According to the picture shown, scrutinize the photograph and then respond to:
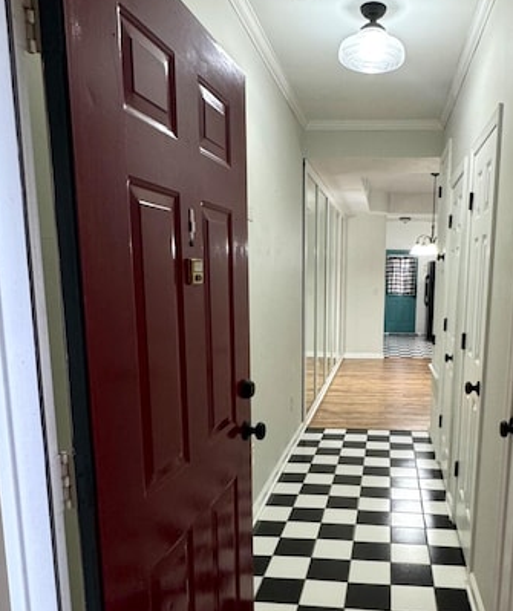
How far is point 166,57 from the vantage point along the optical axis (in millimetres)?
1216

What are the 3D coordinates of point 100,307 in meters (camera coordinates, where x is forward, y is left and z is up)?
(0.94, 0.26, -0.01)

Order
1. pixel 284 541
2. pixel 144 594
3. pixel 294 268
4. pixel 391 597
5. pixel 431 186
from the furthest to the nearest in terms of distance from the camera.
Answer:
1. pixel 431 186
2. pixel 294 268
3. pixel 284 541
4. pixel 391 597
5. pixel 144 594

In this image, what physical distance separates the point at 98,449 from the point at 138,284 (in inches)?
13.1

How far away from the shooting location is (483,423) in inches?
77.8

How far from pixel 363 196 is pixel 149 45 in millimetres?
5849

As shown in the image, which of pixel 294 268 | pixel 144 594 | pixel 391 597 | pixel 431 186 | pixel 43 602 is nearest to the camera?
pixel 43 602

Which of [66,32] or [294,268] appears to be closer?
[66,32]

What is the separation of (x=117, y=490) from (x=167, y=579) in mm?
348

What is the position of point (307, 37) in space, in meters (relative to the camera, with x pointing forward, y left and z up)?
(3.04, -0.33, 1.48)

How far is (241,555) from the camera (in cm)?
167

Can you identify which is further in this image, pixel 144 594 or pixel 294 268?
pixel 294 268

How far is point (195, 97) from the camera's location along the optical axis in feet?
4.46

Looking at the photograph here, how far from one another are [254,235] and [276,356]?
0.92 meters

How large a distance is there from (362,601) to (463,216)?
84.4 inches

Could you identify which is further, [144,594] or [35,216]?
[144,594]

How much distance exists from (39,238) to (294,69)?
3075 millimetres

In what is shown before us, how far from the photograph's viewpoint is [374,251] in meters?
8.35

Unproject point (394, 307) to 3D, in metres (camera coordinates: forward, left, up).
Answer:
(11.96, -3.41, -0.08)

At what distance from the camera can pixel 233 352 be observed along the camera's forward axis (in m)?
1.64

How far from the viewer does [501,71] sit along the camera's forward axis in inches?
79.3

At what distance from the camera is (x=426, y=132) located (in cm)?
441

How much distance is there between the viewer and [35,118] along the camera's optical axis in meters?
1.00
